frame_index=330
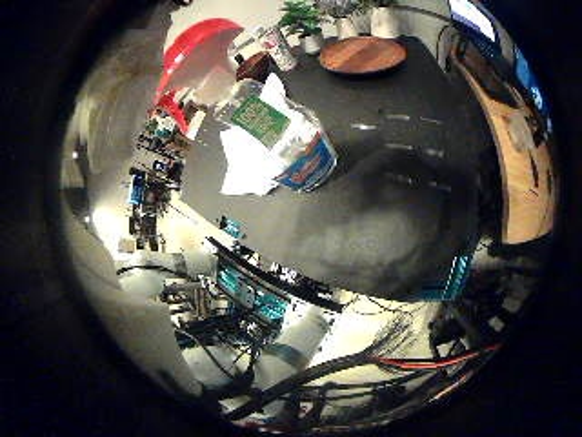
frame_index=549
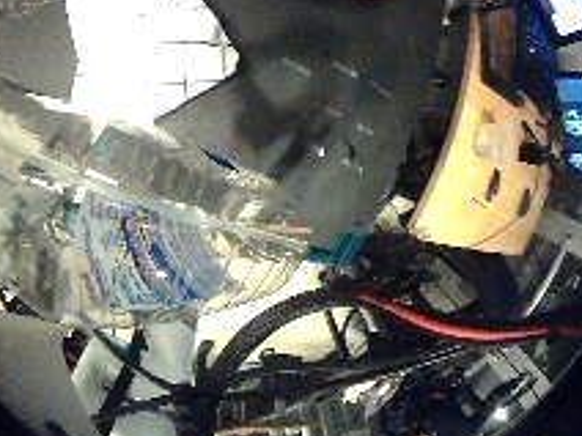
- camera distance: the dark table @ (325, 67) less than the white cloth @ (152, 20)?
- no
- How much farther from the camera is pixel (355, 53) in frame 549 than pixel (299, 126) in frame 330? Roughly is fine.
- 11 cm
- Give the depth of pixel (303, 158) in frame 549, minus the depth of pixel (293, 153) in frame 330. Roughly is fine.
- 17 cm
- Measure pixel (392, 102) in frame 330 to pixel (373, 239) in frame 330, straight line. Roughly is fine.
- around 29 cm
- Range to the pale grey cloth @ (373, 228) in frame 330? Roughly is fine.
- around 21 cm
